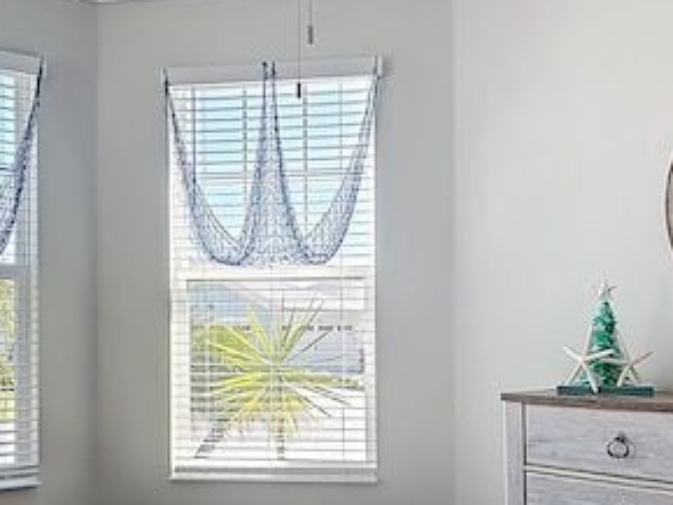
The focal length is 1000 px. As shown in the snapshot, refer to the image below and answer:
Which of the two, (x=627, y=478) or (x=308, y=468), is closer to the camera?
(x=627, y=478)

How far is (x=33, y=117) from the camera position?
3953mm

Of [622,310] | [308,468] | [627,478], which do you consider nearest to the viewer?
[627,478]

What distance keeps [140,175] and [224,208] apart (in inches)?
15.4

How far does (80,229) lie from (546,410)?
2.12m

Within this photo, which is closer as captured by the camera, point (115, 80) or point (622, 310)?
point (622, 310)

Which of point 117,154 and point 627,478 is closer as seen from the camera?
point 627,478

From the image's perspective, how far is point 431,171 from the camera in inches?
158

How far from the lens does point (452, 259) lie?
3.98 m

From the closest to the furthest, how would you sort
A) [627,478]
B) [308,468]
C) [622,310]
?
[627,478], [622,310], [308,468]

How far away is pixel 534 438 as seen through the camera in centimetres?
296

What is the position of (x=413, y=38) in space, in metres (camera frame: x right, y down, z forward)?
(0.30, -0.85, 4.08)

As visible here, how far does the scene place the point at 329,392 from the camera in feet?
13.2

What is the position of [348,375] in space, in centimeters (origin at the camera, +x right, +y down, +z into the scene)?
(4, 50, 401)

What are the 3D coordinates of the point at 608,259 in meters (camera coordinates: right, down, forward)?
(0.91, 0.03, 3.42)

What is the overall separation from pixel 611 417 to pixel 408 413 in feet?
4.22

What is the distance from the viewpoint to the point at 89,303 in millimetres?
4118

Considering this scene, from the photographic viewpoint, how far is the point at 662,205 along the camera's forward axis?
10.7 feet

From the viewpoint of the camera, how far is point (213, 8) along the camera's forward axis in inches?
165

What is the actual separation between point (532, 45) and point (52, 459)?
247cm

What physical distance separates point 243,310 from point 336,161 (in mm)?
715

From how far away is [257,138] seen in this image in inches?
161

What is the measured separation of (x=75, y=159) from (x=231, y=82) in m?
0.72
